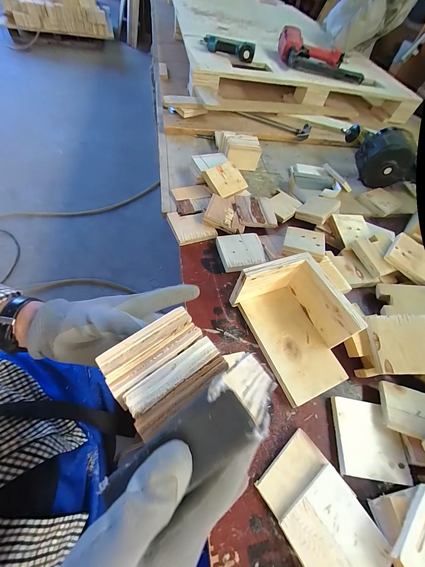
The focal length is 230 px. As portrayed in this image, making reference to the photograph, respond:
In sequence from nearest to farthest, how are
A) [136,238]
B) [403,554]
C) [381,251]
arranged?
[403,554]
[381,251]
[136,238]

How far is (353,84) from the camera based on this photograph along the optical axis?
0.871 metres

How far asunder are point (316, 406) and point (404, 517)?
12.9 cm

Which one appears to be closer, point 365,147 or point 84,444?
point 84,444

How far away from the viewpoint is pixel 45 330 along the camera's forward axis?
23.8 cm

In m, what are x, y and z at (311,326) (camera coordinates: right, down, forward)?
(0.168, 0.073, 0.399)

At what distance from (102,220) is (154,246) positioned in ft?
1.097

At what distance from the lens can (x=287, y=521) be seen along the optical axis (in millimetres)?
258

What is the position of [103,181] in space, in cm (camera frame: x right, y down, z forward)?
(-87.7, -82.5, 186.2)

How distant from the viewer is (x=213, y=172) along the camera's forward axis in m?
0.538

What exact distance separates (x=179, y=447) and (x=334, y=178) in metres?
0.733

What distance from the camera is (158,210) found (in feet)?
4.534

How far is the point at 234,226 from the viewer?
498 mm

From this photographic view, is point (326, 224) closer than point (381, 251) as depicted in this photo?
No

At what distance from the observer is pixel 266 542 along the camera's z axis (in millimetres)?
263

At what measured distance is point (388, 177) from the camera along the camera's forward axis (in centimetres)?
66.6

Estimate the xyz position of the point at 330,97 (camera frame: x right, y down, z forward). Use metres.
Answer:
(0.441, -0.698, 0.872)

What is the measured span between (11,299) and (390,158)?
86.8 centimetres

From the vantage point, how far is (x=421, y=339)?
1.146 feet

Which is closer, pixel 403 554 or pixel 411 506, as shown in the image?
pixel 403 554

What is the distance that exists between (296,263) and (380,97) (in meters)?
1.013

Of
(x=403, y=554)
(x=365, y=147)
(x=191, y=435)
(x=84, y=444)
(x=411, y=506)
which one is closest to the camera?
(x=191, y=435)

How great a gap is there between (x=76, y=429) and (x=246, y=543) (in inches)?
10.52
